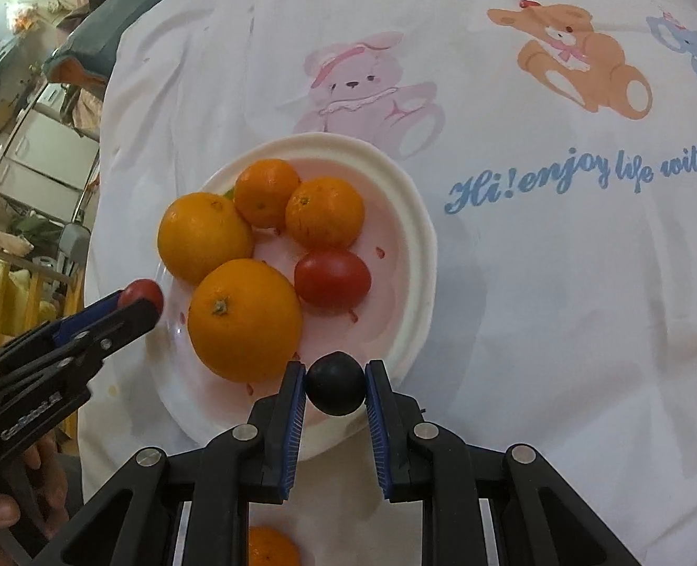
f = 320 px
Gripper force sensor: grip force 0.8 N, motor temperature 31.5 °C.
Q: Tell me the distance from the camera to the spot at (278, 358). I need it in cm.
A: 15.3 cm
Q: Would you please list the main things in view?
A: Gripper, dark round object, plate, orange fruits, red round fruits, printed cloth.
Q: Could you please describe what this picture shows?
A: A black gripper holds a dark round object above a plate of orange fruits and a red tomato-like fruit, on a white cloth printed with teddy bears.
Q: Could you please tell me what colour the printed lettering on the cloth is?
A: Blue.
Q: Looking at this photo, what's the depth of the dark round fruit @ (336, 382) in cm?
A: 10.9 cm
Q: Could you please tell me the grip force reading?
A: The grip force reading is 0.8 N.
